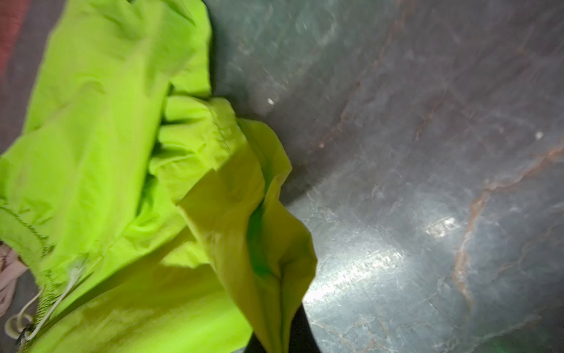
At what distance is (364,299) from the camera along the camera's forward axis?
17.5 centimetres

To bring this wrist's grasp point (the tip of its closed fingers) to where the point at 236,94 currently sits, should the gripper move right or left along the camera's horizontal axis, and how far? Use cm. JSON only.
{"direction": "left", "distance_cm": 4.3}

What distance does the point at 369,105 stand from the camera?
0.165 meters

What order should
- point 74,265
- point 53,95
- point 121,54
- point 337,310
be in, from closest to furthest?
point 337,310 → point 121,54 → point 74,265 → point 53,95

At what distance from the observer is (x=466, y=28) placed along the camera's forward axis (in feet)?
0.462

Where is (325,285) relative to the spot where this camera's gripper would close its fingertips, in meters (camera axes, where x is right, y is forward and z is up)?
(0.045, 0.092, -0.050)

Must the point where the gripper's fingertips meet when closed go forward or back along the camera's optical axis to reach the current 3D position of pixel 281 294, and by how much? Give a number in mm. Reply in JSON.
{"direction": "back", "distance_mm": 17}

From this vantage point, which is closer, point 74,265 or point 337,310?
point 337,310

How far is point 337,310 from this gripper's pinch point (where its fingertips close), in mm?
126

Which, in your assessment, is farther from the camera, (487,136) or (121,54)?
(121,54)

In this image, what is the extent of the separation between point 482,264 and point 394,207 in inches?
2.63

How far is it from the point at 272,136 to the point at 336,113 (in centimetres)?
6.0

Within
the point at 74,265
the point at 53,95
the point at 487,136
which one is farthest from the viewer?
the point at 53,95

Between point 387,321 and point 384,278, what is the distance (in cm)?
3.5

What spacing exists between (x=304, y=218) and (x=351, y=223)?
4.2cm

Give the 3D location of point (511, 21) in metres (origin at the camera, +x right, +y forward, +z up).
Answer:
(0.156, 0.132, 0.094)

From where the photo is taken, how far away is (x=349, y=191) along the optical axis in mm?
174

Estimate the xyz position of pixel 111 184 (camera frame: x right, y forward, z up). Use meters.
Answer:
(-0.210, 0.248, -0.015)

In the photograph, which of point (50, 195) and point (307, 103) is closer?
point (307, 103)

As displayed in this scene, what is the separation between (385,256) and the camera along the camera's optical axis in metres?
0.167

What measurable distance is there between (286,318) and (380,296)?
14.3cm

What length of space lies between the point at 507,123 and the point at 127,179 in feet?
1.130

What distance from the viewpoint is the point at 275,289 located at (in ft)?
0.264

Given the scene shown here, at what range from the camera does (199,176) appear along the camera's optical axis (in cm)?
19.4

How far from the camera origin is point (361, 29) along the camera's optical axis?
164 mm

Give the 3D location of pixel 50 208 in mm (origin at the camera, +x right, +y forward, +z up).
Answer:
(-362, 313, -54)

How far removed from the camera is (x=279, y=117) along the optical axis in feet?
0.633
